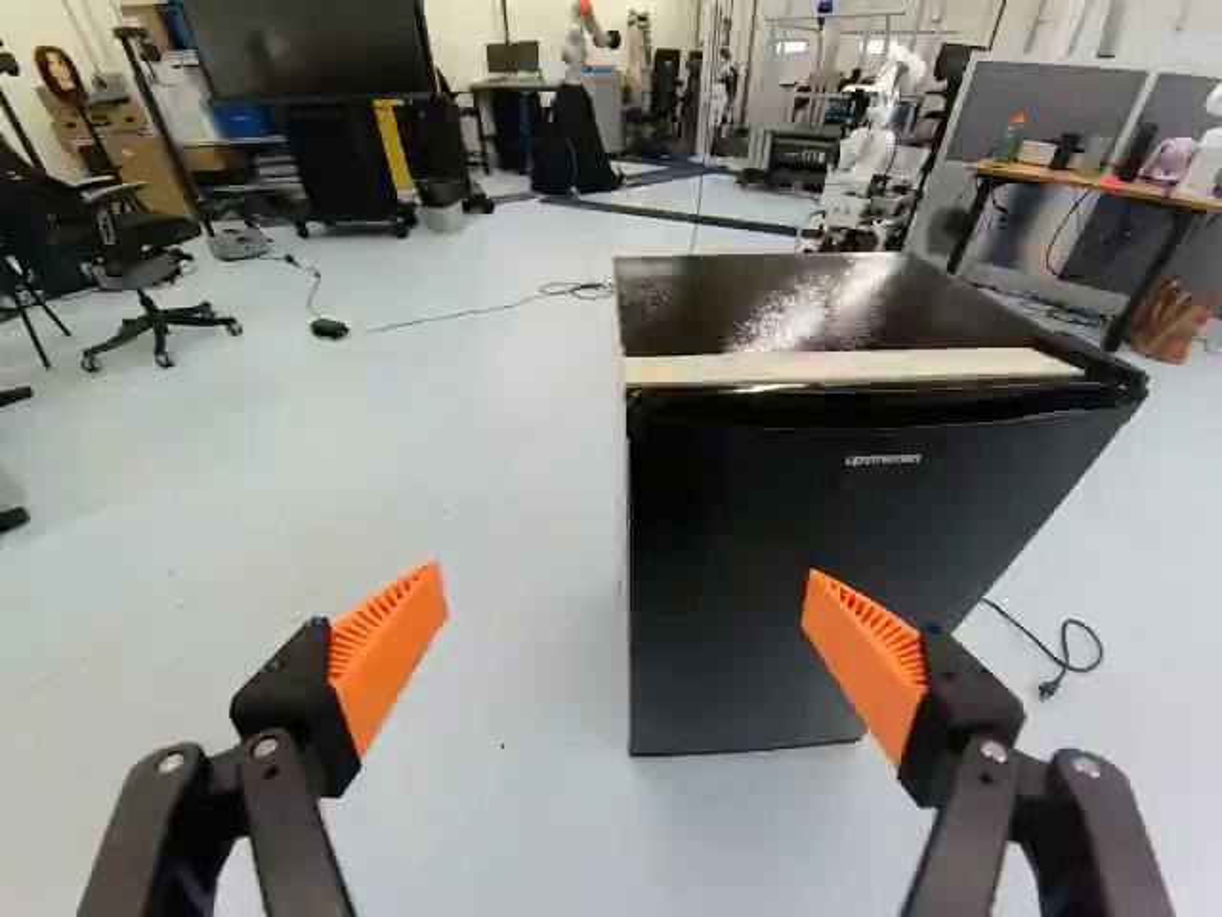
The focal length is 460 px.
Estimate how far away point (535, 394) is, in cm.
190.8
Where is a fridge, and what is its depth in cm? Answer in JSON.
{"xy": [764, 516], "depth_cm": 46.2}
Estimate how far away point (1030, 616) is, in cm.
113.6
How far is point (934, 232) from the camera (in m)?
2.95
